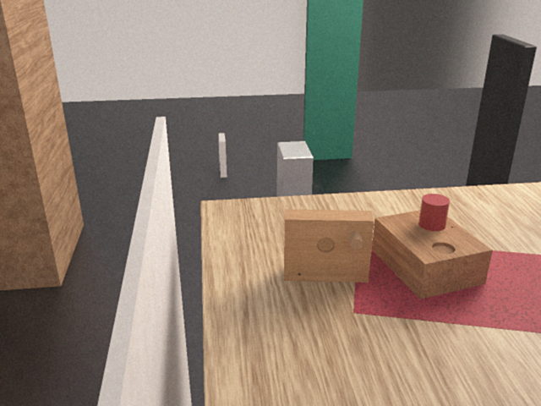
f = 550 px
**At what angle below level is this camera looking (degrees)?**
~27°

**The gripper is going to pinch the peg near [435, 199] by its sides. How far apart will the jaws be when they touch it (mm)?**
~52 mm

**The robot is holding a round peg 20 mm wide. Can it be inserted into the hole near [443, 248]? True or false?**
true

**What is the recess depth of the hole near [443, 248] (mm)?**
~8 mm

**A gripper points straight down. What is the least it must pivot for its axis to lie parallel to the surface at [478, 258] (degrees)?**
~0°

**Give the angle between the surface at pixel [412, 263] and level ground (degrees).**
~90°

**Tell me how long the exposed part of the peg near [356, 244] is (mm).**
~29 mm

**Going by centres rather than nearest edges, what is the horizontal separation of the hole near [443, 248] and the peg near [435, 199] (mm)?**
~87 mm

